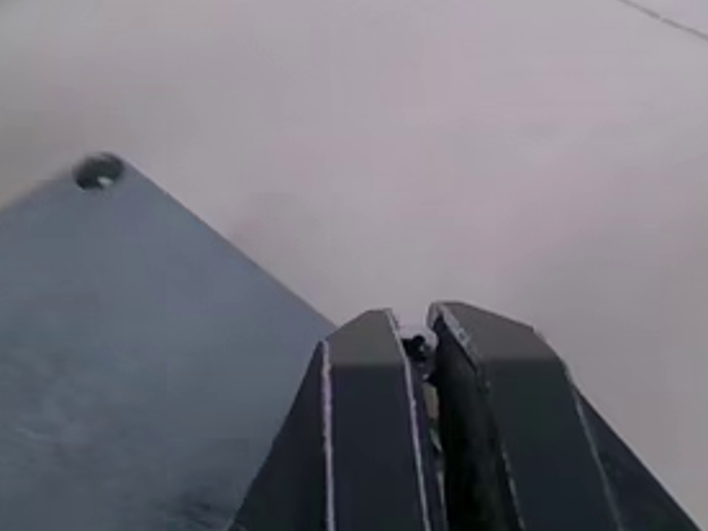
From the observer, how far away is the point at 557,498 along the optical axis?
0.066 metres

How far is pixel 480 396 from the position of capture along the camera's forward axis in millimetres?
78

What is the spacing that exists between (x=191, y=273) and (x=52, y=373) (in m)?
0.023

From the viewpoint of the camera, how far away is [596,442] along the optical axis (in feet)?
0.238

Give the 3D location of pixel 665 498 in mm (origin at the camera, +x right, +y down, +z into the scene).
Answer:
(22, 16, 69)

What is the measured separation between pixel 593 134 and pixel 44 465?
0.167m

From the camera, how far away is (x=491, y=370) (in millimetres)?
80

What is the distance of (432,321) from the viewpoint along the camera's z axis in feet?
0.368

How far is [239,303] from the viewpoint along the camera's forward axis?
0.428ft

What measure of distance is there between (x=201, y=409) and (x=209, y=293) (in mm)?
19

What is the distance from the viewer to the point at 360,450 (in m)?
0.073

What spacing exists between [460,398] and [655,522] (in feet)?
0.071

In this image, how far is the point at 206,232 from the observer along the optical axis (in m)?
0.141

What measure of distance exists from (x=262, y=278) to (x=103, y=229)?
24 millimetres

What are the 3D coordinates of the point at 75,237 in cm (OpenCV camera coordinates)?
(-3.8, -0.4, 13.9)

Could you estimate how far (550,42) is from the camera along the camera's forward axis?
268 millimetres

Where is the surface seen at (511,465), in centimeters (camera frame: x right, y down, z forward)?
(1.1, 1.4, 6.9)
